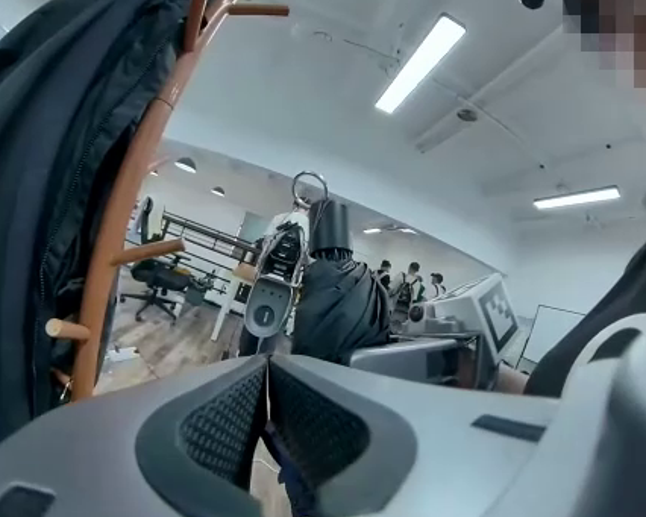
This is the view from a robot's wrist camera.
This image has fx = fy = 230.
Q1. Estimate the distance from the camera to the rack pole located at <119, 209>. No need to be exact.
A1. 0.2 metres.

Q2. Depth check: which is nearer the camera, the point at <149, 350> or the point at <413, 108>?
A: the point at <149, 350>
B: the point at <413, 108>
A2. A

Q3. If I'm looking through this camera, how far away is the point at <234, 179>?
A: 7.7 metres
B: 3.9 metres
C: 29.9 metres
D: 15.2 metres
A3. B

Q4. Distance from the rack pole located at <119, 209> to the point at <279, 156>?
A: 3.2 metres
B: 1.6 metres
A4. A

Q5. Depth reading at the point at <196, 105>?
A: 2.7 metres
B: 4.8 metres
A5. A

